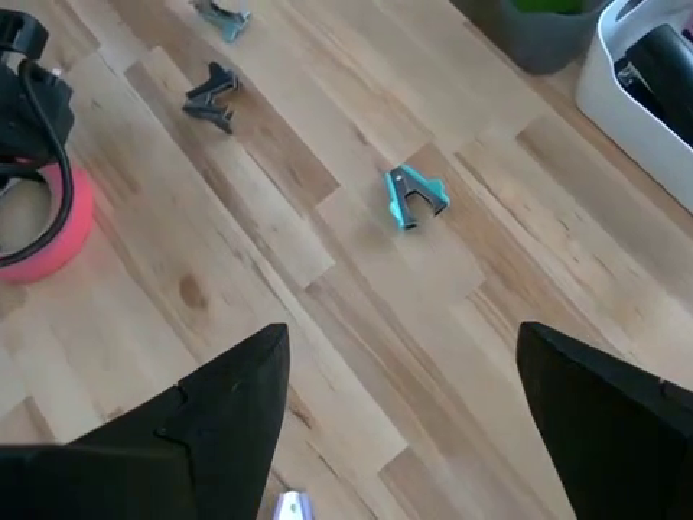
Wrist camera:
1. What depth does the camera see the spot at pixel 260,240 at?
397 mm
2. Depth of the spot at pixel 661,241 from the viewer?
349 mm
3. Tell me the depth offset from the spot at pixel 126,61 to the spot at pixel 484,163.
-73 mm
